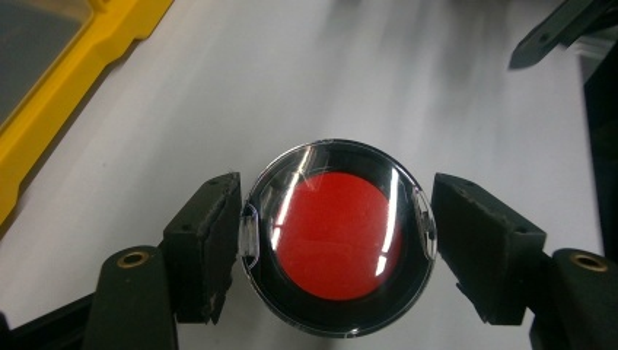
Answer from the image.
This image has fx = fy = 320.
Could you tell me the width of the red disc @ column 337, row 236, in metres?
0.034 metres
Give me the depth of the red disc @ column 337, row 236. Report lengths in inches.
3.3 inches
